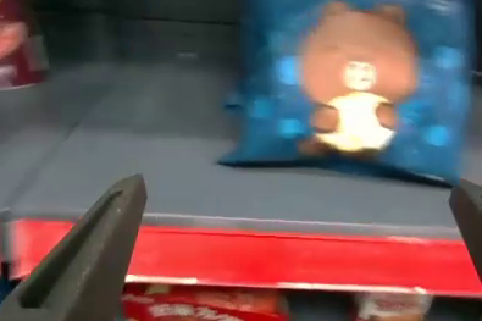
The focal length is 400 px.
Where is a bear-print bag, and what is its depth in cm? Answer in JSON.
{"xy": [354, 89], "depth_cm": 28.6}
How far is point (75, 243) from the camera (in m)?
0.091
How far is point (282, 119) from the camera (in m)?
0.293
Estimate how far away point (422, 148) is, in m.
0.304
